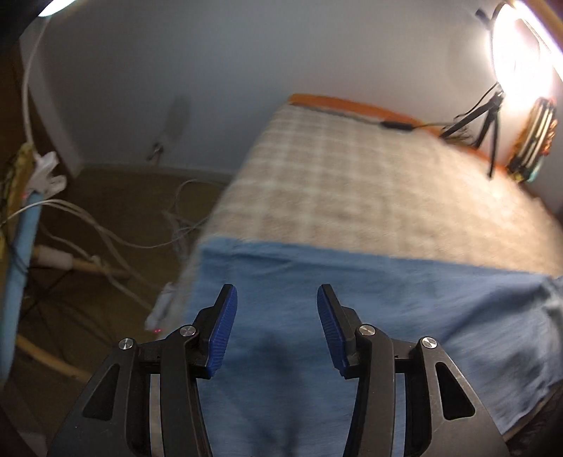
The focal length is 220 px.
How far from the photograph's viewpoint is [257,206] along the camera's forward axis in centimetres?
21.9

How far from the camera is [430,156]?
0.944 ft

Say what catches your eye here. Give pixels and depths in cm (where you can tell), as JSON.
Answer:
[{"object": "power strip", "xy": [160, 308], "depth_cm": 41.7}, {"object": "cable", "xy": [397, 125]}, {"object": "blue denim pants", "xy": [369, 309], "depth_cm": 15.1}]

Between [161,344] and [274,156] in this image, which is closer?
[161,344]

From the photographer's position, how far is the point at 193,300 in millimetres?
157

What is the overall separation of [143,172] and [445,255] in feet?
3.17

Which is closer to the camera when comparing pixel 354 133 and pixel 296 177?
pixel 296 177

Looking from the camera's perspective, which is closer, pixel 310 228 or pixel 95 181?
pixel 310 228

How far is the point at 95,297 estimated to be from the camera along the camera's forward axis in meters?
0.47

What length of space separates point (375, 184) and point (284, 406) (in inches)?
9.60

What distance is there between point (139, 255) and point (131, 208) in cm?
21.0

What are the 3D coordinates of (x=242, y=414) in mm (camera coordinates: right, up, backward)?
(-25, -121, -110)

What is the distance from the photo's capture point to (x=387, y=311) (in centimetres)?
14.9

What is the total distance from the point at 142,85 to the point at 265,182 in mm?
583

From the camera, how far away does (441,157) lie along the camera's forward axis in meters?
0.29

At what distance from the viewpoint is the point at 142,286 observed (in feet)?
1.66

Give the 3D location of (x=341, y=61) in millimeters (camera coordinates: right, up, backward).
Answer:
(127, 355, -327)

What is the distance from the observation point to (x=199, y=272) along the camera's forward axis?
0.17m
